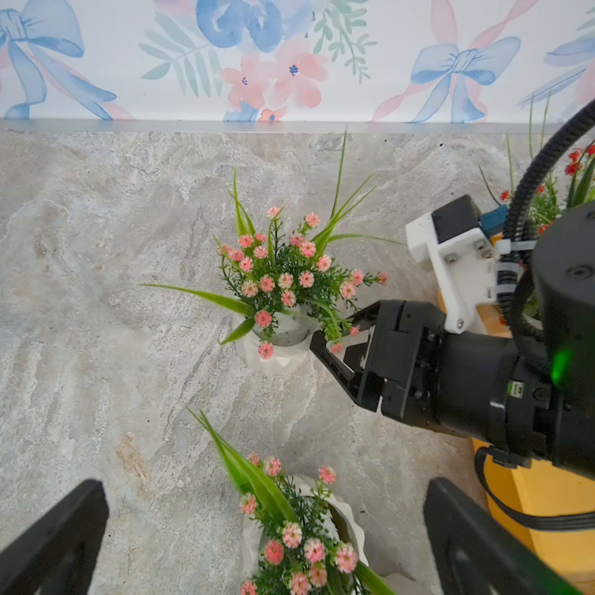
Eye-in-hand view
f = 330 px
Prompt: how far till the fingertips are even with the red-flowered potted gypsophila @ 305,534
A rough figure will do.
Response: 46 mm

Prompt: Estimate the left/right move needed to align the gripper with the red-flowered potted gypsophila @ 305,534. A rough figure will do.
Response: 21 mm to the right

Prompt: In the wrist-mounted camera's frame, is an up or a down shift needed to point at the red-flowered potted gypsophila @ 305,534?
Response: down

